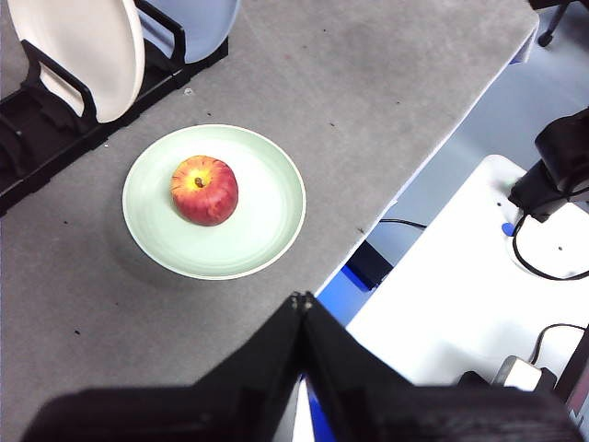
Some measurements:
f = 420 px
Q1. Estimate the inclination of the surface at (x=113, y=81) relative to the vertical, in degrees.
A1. 33

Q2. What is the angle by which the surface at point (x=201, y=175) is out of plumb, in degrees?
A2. 81

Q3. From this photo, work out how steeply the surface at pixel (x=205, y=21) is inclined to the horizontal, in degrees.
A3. 52

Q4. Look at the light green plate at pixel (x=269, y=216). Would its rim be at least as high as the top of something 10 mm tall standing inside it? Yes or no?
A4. yes

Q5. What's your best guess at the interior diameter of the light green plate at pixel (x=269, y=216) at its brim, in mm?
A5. 182

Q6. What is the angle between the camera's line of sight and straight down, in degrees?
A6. 28

